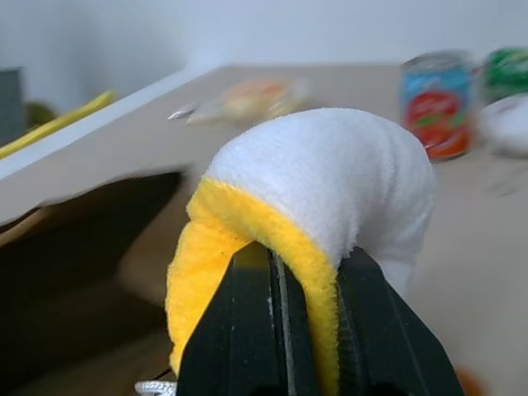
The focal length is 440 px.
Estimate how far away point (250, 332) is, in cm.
6.2
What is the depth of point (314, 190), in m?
0.077
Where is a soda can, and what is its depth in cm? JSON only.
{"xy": [437, 85], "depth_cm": 38.3}
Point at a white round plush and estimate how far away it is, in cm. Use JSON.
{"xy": [526, 124], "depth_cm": 36.4}
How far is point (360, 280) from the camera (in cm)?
7.1
